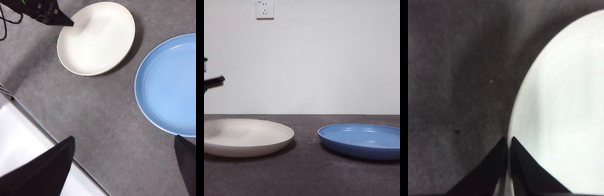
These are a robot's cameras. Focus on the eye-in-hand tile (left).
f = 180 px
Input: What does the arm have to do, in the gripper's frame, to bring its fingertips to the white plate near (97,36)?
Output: left 68 mm / up 46 mm / forward 385 mm
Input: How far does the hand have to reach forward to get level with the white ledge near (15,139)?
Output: 262 mm
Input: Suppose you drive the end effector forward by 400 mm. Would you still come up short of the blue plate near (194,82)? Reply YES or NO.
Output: NO
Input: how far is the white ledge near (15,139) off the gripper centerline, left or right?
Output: left 254 mm
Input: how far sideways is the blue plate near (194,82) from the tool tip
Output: right 130 mm
